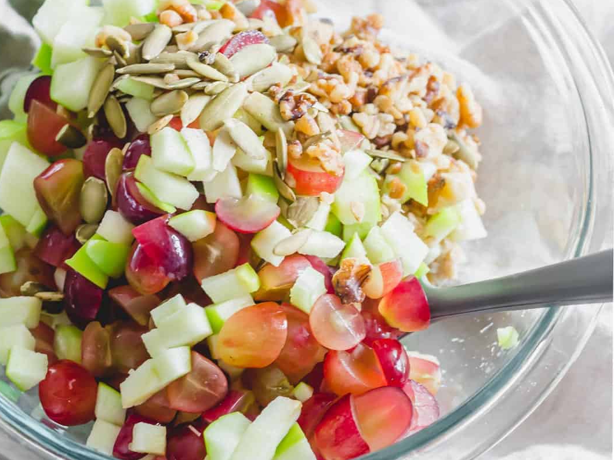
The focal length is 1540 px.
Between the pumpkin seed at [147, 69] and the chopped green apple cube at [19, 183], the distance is 0.055 metres.
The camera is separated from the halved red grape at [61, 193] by 0.463 metres.
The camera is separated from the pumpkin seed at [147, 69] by 0.461 metres.
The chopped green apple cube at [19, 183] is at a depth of 0.476 metres.
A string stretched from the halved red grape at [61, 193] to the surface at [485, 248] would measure 0.141 metres.
